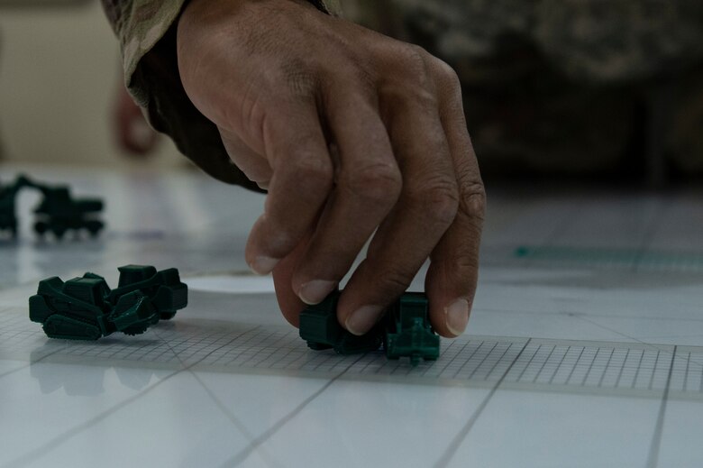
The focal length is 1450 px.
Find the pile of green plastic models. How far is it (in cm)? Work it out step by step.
Position in the image: (106, 303)
Opposite edges: (31, 314), (186, 292)
Size in the image = sqrt((186 - 31)^2 + (314 - 292)^2) = 157 px
Physical size: about 5.4 cm
Depth = focal length * physical size / size in the image = 1450 * 5.4 / 157 = 49.9 cm
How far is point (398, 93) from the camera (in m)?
0.457
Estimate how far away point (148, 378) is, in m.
0.455
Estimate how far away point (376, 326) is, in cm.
47.3
